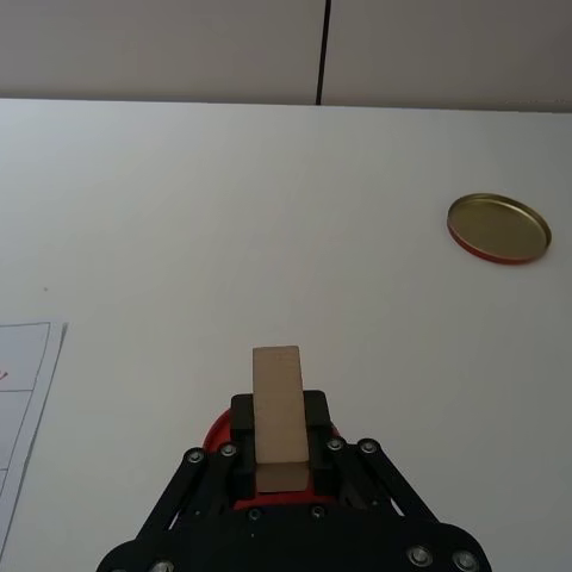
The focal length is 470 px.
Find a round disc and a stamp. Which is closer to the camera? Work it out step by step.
Round disc: pixel (499, 228), depth ~ 32.2 cm
Stamp: pixel (278, 406), depth ~ 16.4 cm
Compare the depths: 16.4 < 32.2
Closer: stamp
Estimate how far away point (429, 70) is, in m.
0.398
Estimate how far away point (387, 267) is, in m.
0.300
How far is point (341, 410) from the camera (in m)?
0.236
